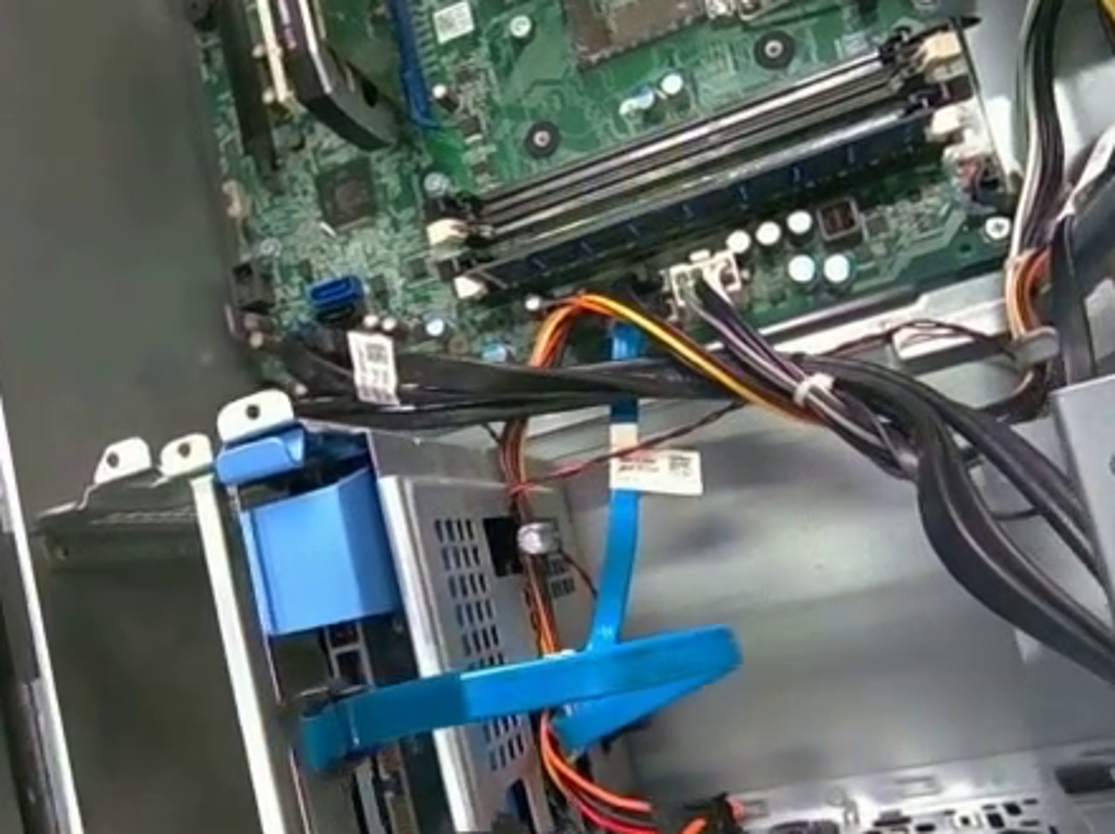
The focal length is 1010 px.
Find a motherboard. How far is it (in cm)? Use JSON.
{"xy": [501, 92], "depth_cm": 33.7}
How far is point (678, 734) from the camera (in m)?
0.331
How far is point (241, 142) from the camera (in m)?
0.373
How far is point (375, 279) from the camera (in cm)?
34.8
